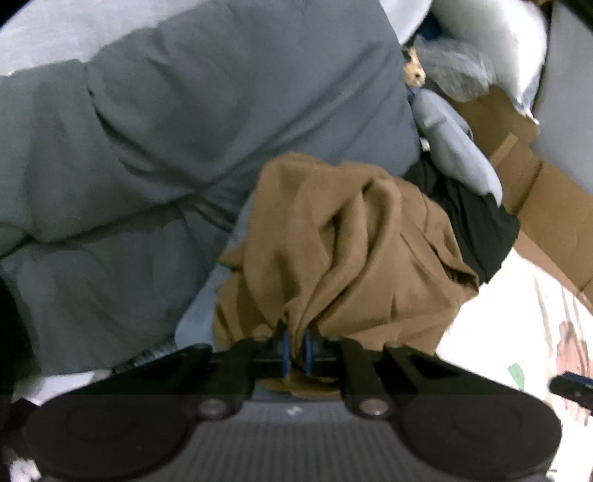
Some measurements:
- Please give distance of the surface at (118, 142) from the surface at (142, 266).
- 5.7 in
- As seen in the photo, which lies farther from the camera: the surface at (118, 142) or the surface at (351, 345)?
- the surface at (118, 142)
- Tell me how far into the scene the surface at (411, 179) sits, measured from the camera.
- 18.1 in
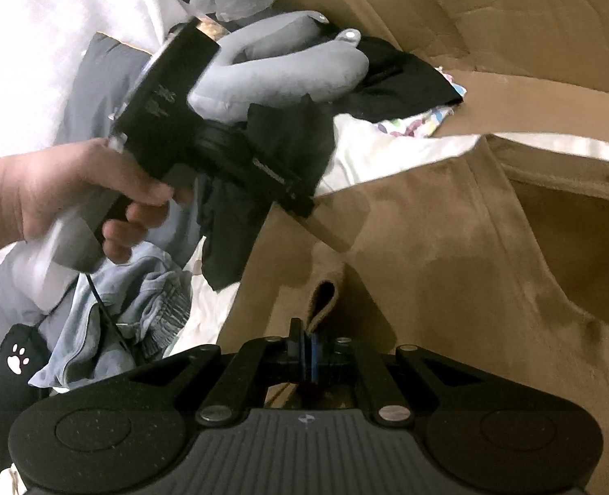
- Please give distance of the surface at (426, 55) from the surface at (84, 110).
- 21.9 in
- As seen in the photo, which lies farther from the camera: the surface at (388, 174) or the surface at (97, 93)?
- the surface at (97, 93)
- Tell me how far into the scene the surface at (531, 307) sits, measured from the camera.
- 4.4 in
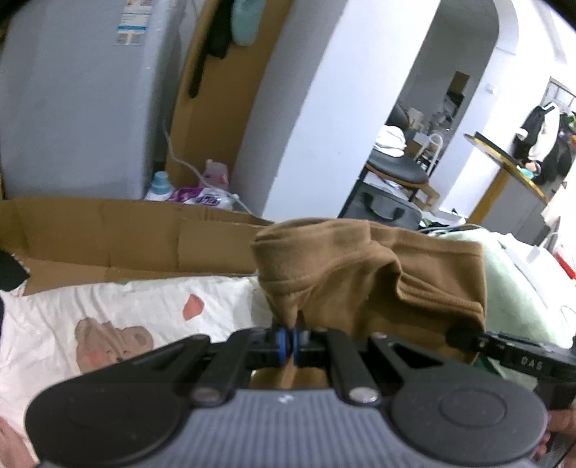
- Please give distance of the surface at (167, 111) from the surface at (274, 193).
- 19.7 in
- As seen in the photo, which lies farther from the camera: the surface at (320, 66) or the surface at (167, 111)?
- the surface at (167, 111)
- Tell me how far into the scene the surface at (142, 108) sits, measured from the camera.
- 18.5 in
